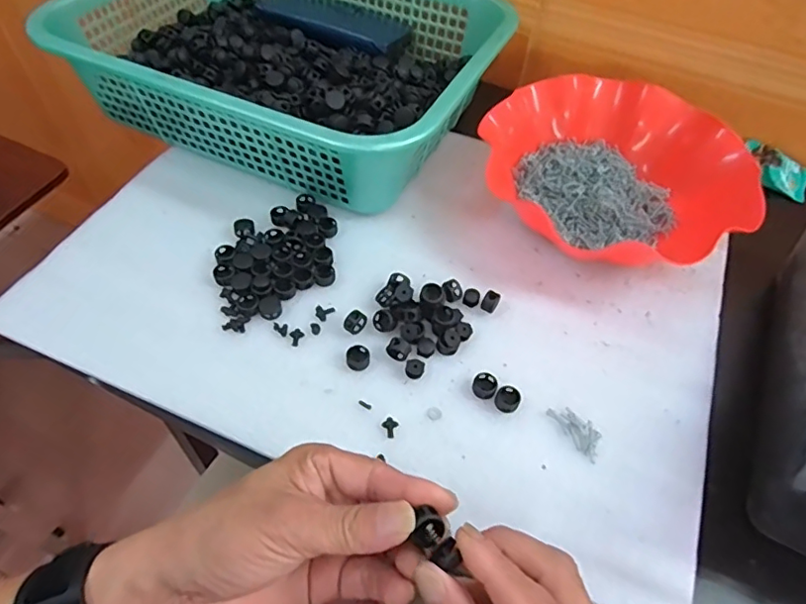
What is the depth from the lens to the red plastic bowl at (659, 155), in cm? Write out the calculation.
Edge pixels: (486, 160), (764, 195)
Actual size parallel to the image plane ~ 25.2 cm
Apparent size = sqrt((764 - 486)**2 + (195 - 160)**2) = 280 px
Focal length ~ 560 px
Depth = focal length * actual size / apparent size = 560 * 25.2 / 280 = 50.4 cm
